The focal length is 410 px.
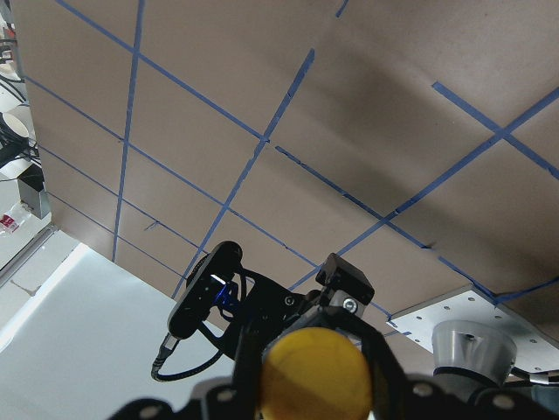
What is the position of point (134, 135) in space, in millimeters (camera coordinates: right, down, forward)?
(-287, -146, 792)

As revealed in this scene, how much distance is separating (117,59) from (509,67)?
562mm

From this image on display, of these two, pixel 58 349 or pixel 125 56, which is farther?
pixel 58 349

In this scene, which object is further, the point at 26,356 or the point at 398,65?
the point at 26,356

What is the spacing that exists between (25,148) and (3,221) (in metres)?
0.37

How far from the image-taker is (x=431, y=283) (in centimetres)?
74.2

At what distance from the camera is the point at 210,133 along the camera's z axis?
69.5 centimetres

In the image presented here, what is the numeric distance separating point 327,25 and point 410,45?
97 mm

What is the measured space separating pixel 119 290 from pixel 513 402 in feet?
6.95

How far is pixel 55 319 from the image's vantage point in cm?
194.1

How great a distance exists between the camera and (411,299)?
2.643ft

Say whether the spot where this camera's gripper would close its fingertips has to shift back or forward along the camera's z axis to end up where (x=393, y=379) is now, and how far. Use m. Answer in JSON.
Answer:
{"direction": "back", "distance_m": 0.039}

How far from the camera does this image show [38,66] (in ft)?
2.49

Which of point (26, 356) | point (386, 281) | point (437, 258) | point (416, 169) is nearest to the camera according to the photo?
point (416, 169)

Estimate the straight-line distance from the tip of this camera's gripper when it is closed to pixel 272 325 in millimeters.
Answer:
149

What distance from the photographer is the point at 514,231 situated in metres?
0.57

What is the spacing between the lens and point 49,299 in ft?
6.51

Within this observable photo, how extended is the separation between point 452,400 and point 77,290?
2196mm

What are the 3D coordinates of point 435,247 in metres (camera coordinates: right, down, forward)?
(0.252, 0.061, 0.665)

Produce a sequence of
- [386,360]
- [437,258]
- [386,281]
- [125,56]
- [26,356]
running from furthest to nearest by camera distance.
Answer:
1. [26,356]
2. [386,281]
3. [437,258]
4. [125,56]
5. [386,360]

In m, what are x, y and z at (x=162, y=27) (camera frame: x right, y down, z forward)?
(-0.168, -0.257, 0.572)

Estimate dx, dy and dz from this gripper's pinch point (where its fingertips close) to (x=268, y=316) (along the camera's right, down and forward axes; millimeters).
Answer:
(-21, 23, 149)

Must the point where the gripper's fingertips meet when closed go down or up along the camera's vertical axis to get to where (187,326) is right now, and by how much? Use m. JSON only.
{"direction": "down", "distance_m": 0.036}

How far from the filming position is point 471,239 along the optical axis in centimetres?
62.0

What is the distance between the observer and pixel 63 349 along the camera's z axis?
1882 millimetres

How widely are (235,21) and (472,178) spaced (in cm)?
37.0

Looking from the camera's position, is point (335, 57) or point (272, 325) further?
point (335, 57)
